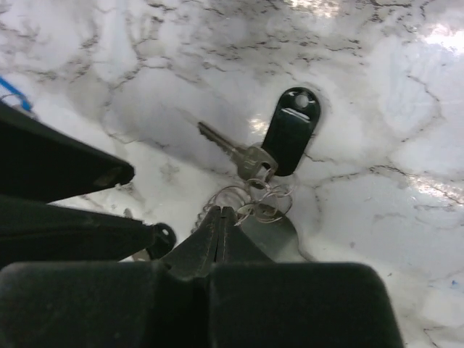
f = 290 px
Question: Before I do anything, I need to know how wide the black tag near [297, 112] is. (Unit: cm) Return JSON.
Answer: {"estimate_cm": 2.1}

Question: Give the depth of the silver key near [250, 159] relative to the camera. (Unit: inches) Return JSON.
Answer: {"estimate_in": 6.3}

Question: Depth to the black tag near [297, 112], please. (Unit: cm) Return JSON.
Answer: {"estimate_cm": 13.8}

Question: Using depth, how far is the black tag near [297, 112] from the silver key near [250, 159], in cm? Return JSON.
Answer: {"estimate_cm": 3.7}

